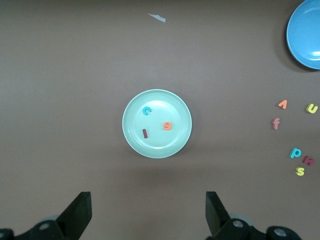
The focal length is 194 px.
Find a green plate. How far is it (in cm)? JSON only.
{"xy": [172, 107], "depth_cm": 56.4}
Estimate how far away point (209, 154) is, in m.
0.578
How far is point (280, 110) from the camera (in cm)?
55.9
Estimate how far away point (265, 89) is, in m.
0.555
